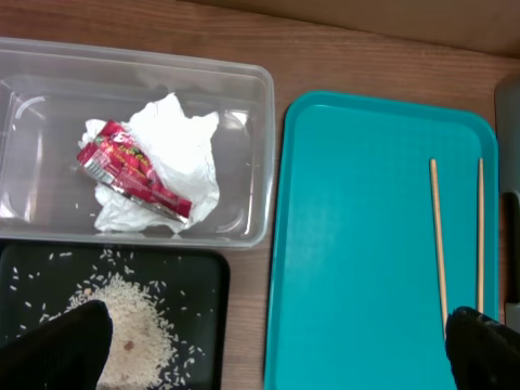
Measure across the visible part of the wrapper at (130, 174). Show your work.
Physical size ≈ 12.0 cm
Opposite edges: (95, 139), (175, 219)
Apparent size = sqrt((175 - 95)^2 + (219 - 139)^2) = 113 px
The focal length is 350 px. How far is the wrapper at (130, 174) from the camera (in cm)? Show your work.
Distance = focal length * physical size / apparent size = 350 * 12.0 / 113 = 37.2 cm
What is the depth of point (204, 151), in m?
0.429
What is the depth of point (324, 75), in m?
0.486
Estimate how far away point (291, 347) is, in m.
0.430
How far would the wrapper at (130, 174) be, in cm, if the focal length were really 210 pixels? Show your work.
Distance = focal length * physical size / apparent size = 210 * 12.0 / 113 = 22.3 cm
